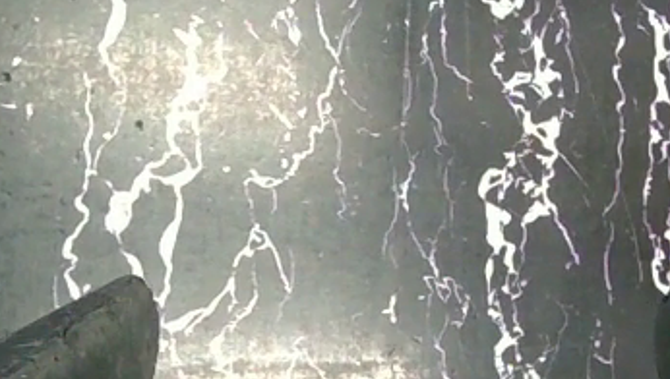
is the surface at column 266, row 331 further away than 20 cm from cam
Yes.
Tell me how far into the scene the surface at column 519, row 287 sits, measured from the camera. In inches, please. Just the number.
20.3
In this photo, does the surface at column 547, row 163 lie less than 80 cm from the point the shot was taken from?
Yes.
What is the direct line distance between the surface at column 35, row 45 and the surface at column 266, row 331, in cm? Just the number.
18.5
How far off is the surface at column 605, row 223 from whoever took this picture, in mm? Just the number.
540
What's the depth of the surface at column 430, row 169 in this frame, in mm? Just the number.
492
